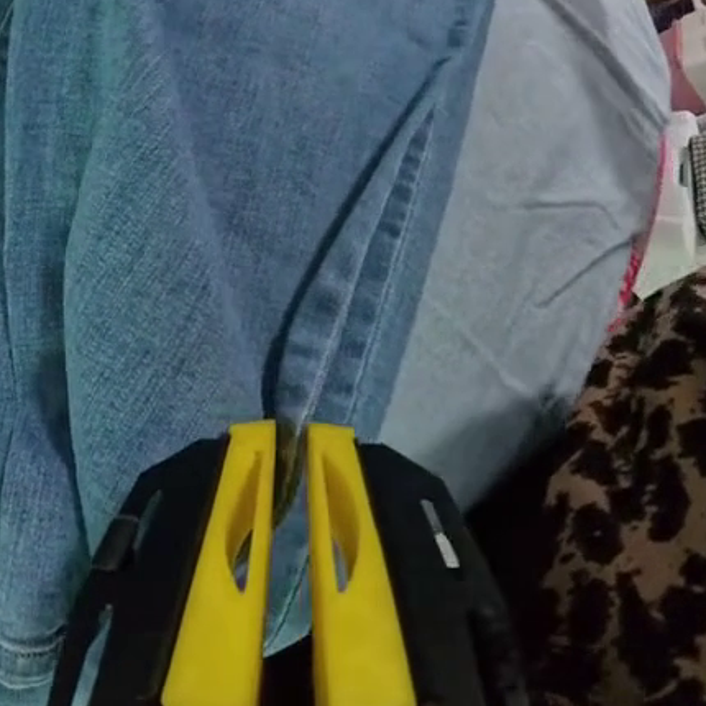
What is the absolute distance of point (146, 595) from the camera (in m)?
0.065

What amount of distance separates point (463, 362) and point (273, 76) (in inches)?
6.13

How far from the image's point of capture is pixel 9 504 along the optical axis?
124 millimetres

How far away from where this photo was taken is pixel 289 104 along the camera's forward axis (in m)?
0.182

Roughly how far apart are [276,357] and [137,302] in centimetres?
5.9

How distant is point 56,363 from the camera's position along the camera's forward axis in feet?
0.458

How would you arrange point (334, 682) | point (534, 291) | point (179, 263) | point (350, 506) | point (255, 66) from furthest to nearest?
point (534, 291) > point (255, 66) > point (179, 263) > point (350, 506) > point (334, 682)

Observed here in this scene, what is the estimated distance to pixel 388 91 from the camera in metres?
0.205

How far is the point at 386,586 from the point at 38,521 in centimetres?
12.7

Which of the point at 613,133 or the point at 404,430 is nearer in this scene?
the point at 404,430

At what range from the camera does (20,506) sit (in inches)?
4.93

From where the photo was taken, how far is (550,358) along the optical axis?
0.256 meters

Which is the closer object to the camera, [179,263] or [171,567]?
[171,567]

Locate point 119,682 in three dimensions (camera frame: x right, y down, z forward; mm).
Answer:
(-33, 47, 50)

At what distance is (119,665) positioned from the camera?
0.172 feet

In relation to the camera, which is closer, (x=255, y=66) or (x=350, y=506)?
(x=350, y=506)

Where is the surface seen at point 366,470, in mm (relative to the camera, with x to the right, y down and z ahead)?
(4, 27, 104)

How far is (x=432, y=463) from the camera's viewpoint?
217mm

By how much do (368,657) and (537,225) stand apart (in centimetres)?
25.2

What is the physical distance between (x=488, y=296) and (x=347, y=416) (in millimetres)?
103

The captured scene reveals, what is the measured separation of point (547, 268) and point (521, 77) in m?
0.125

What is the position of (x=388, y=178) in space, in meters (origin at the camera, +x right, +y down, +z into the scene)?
(0.017, -0.077, 0.202)

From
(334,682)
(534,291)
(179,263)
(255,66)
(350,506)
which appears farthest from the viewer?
(534,291)
